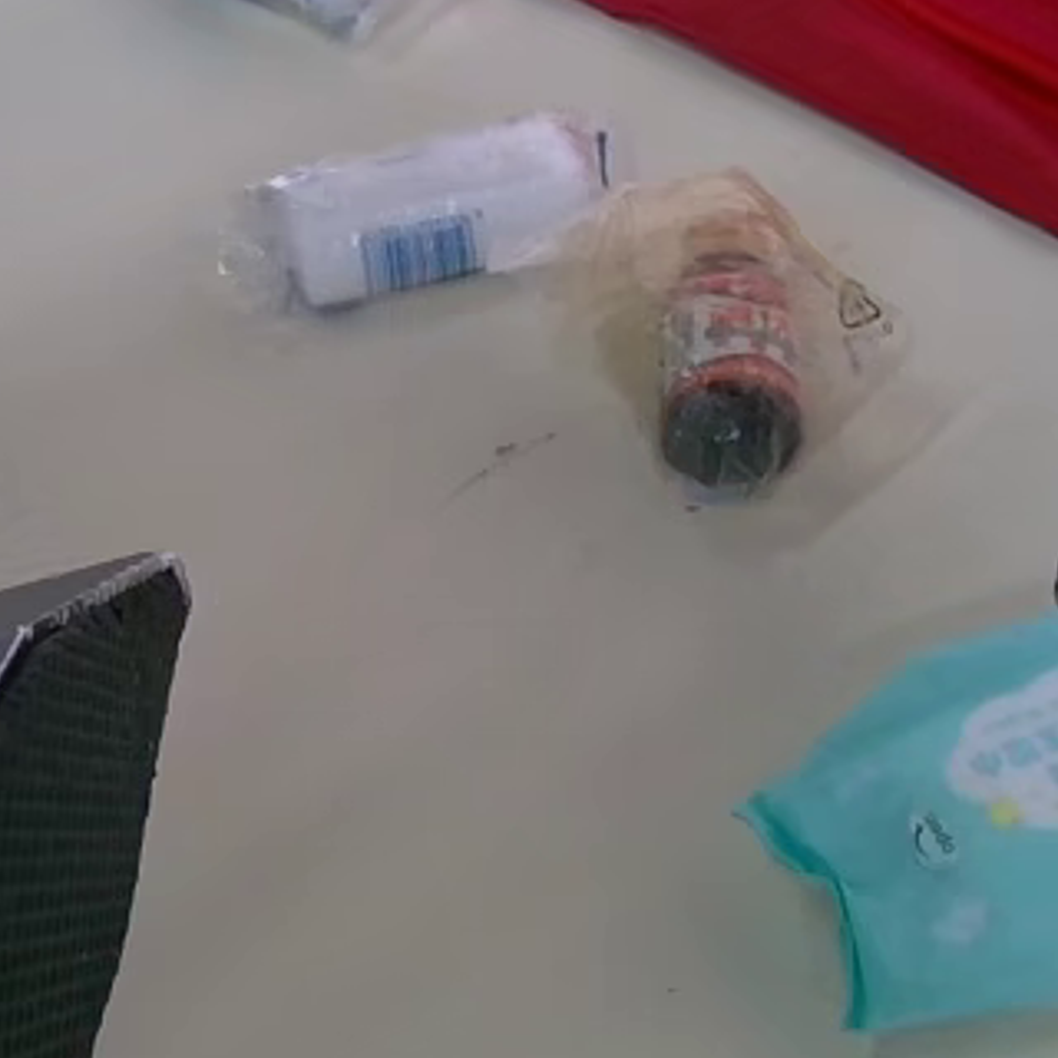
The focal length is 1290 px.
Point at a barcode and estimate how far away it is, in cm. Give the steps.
Pixel: (411, 252)
Endpoints: (363, 263), (477, 244)
Span in pixels = √((477 − 363)² + (263 − 244)²) = 116 px
True span ≈ 2.4 cm
Depth = focal length × true span ÷ span in pixels = 1290 × 2.4 ÷ 116 = 26.7 cm
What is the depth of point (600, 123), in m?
0.313
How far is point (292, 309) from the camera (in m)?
0.282
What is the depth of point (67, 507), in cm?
25.2
